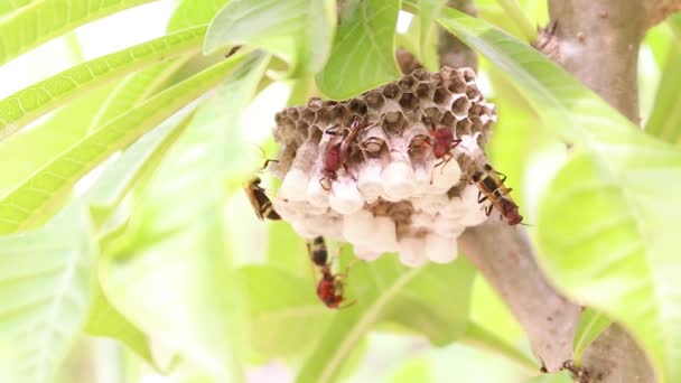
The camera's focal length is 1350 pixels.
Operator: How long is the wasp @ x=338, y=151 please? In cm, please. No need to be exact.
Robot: around 2 cm
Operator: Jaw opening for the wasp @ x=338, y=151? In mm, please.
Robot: around 6 mm
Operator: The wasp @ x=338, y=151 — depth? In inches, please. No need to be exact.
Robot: around 12 in
